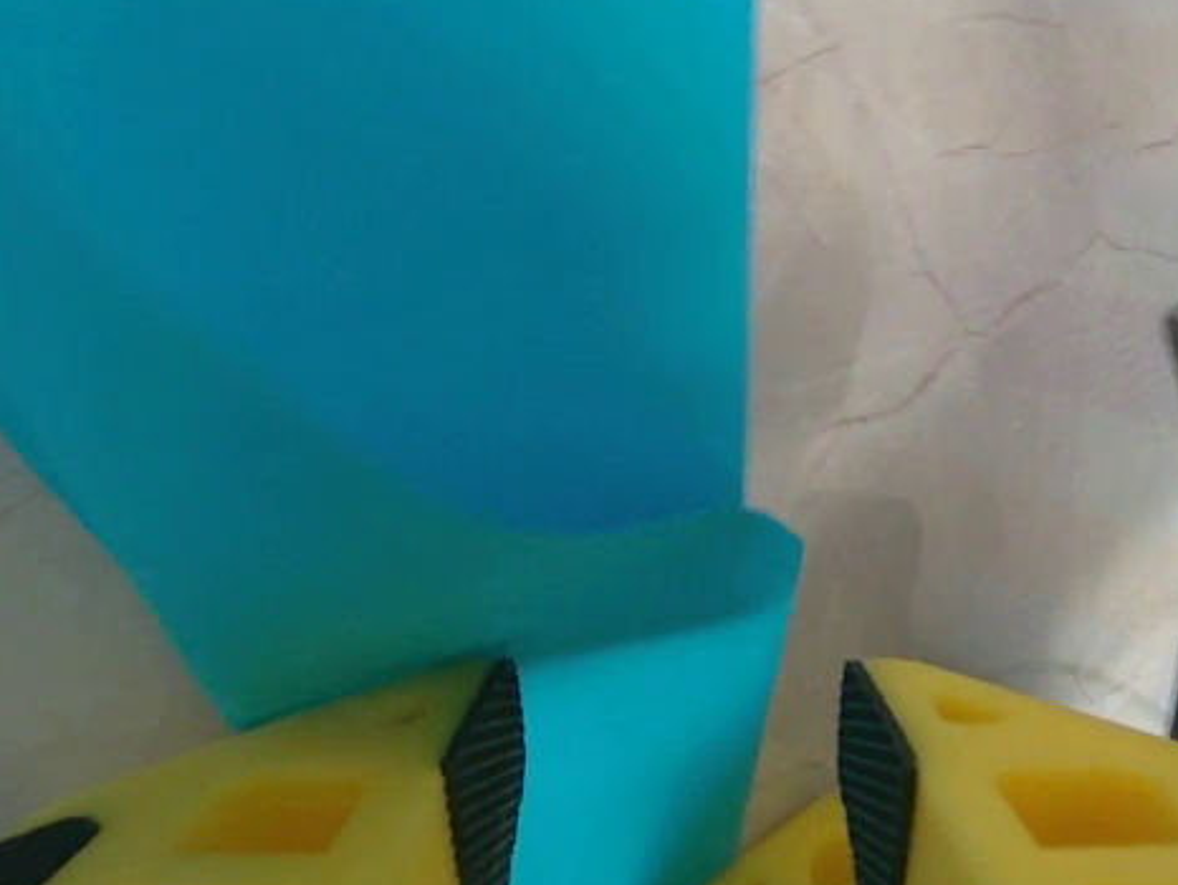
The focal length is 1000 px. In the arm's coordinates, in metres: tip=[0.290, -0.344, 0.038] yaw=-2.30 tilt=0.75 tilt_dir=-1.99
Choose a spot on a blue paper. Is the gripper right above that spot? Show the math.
Blue paper: at (340, 269)
Going straight down, the gripper lands at: (586, 648)
Error right in the picture ≈ -0.022 m
Error up in the picture ≈ 0.042 m
Picture right, in the arm's axes = (cos(yaw), sin(yaw)) = (cos(-2.30), sin(-2.30)) = (-0.666, -0.746)
Picture up, in the arm's axes = (-sin(yaw), cos(yaw)) = (0.746, -0.666)
Move = error right · picture right + error up · picture up = -0.022 · (-0.666, -0.746) + 0.042 · (0.746, -0.666) = (0.046, -0.012) m
Goal = tip + move = (0.290, -0.344) + (0.046, -0.012) = (0.336, -0.356) m
Length of the move = √(0.046² + (-0.012)²) = 0.048 m
Lined up (within 0.02 m)? 0.048 ≥ 0.02, so no
